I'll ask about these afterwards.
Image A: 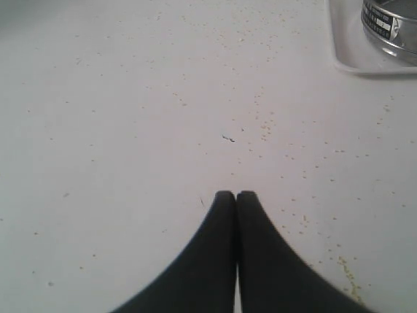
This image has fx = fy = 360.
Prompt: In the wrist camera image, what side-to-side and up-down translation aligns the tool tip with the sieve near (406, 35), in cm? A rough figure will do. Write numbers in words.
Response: right: seventeen centimetres, up: three centimetres

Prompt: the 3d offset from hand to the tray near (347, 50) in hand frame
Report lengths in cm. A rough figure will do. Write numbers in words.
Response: right: thirteen centimetres, up: zero centimetres, forward: thirty-one centimetres

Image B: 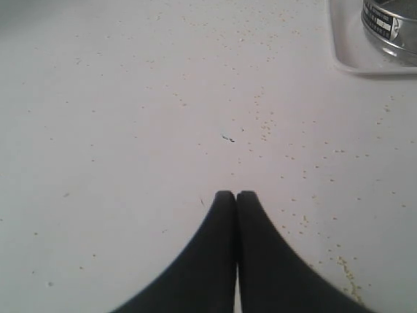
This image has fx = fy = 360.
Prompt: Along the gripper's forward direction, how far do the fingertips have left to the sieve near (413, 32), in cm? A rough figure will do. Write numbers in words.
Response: twenty-five centimetres

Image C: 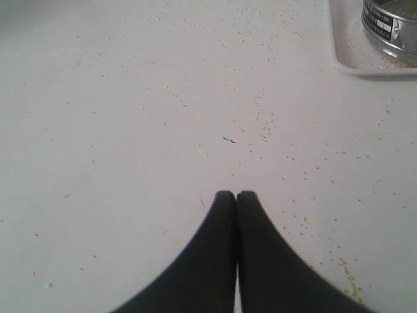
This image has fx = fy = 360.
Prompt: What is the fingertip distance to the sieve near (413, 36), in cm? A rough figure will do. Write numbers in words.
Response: thirty centimetres

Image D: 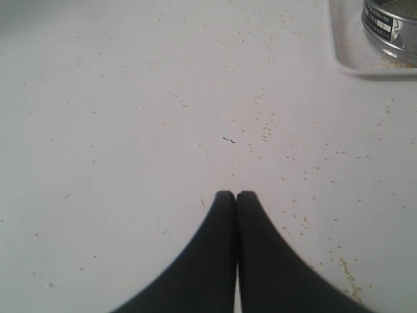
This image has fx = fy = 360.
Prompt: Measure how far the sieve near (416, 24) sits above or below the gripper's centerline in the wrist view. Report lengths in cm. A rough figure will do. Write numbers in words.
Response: up: four centimetres

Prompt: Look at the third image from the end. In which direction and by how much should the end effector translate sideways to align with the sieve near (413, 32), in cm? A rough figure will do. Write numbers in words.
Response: right: seventeen centimetres

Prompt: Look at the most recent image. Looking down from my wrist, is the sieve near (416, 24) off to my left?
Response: no

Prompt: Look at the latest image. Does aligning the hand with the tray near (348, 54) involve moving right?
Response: yes

